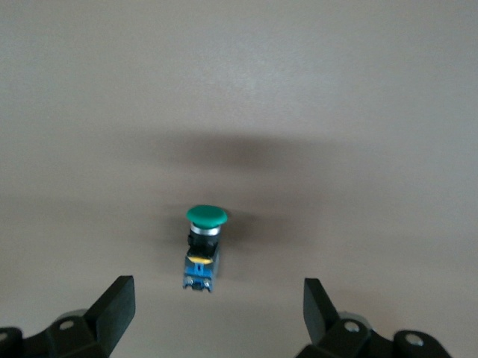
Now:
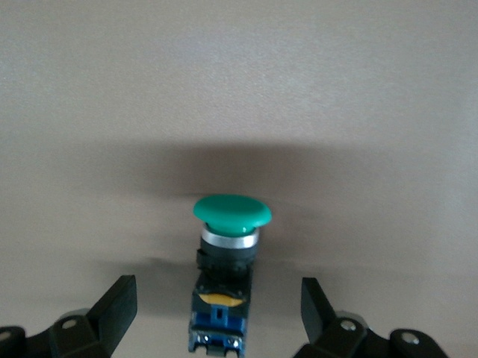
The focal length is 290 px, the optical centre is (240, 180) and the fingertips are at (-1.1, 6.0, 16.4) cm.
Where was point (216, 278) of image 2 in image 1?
[197, 249]
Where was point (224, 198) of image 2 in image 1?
[203, 208]
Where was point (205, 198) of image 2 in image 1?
[192, 208]
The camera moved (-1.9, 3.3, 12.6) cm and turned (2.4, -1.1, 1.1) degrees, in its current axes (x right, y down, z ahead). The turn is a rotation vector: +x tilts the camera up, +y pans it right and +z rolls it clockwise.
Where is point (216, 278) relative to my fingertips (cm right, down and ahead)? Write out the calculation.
Same point in image 1: (197, 249)
Lens distortion: small, but the parallax is too slight for a reliable depth
Depth ≈ 13.6 cm
Right of the camera = (x - centre x) * depth / focal length = (216 - 240) * 13.6 / 290 = -1.1 cm
Down from the camera = (y - centre y) * depth / focal length = (278 - 180) * 13.6 / 290 = 4.6 cm
Offset = (right, down, depth) - fingertips = (-1.1, 4.6, 13.6) - (-1.1, 6.0, 16.4) = (0.0, -1.4, -2.8) cm
Would closing now pinch that exact spot? maybe
